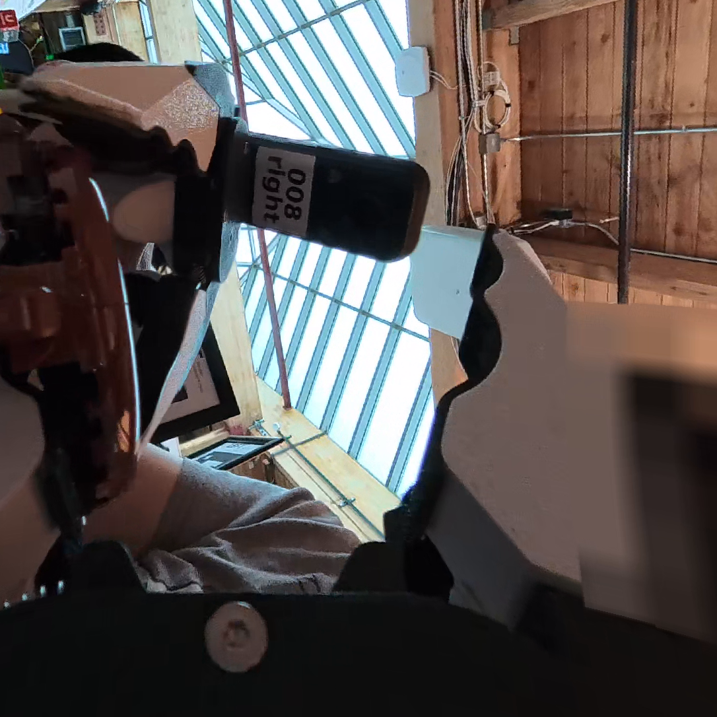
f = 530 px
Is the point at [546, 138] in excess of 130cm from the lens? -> Yes
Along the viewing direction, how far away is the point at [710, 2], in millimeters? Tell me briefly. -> The point at [710, 2] appears at a camera distance of 2210mm.
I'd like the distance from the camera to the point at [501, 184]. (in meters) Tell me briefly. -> From the viewpoint of this photo, the point at [501, 184] is 3.122m away.
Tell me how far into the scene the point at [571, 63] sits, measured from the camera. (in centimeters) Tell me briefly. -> The distance from the camera to the point at [571, 63] is 271.1cm.
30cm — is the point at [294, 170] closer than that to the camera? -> Yes
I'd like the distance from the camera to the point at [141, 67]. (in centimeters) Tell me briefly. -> The point at [141, 67] appears at a camera distance of 11.1cm.
